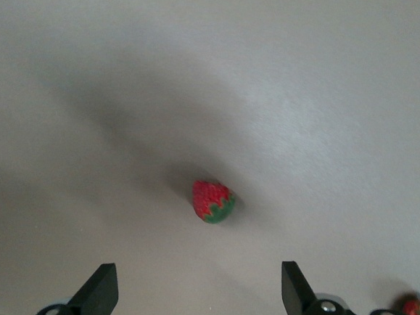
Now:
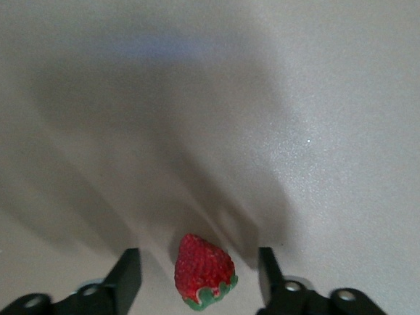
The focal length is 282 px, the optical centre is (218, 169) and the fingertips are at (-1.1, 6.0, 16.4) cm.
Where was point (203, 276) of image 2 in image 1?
[209, 197]
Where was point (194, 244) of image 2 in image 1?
[200, 184]
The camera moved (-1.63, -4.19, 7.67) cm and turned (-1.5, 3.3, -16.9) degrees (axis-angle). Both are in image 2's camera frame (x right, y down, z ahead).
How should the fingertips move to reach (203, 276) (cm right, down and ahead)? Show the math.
Match in image 1: (209, 197)
Lens distortion: small
Without the rotation = (209, 197) rotated by (1.5, -3.3, 16.9) degrees = (186, 184)
Shift in y = 184 - 276 = -92 px
Pixels from centre = 184 - 169 = 15 px
Depth = (focal length * move down - pixels from centre * move ahead) / shift = (282 * (-4.19) - 15 * 7.67) / (-92) = (-1181.58 - 115.05) / (-92) = -1296.63 / (-92) = 14.1 cm
Right of the camera = (x - centre x) * depth / focal length = (203 - 218) * 14.1 / 282 = -0.8 cm
Down from the camera = (y - centre y) * depth / focal length = (276 - 169) * 14.1 / 282 = 5.4 cm
From the fingertips = (right, down, depth) - fingertips = (-0.8, 5.4, 14.1) - (-1.1, 6.0, 16.4) = (0.3, -0.6, -2.3) cm
Would the fingertips close on that exact spot? yes
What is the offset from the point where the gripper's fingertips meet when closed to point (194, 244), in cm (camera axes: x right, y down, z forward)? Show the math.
Match in image 1: (200, 184)
Lens distortion: small
Without the rotation = (200, 184) rotated by (1.5, -3.3, 16.9) degrees = (181, 168)
Shift in y = 168 - 244 = -76 px
Pixels from centre = 168 - 169 = -1 px
Depth = (focal length * move down - pixels from centre * move ahead) / shift = (282 * (-4.19) - (-1) * 7.67) / (-76) = (-1181.58 - (-7.67)) / (-76) = -1173.91 / (-76) = 15.4 cm
Right of the camera = (x - centre x) * depth / focal length = (194 - 218) * 15.4 / 282 = -1.3 cm
Down from the camera = (y - centre y) * depth / focal length = (244 - 169) * 15.4 / 282 = 4.1 cm
From the fingertips = (right, down, depth) - fingertips = (-1.3, 4.1, 15.4) - (-1.1, 6.0, 16.4) = (-0.2, -1.9, -1.0) cm
Would the fingertips close on that exact spot? no
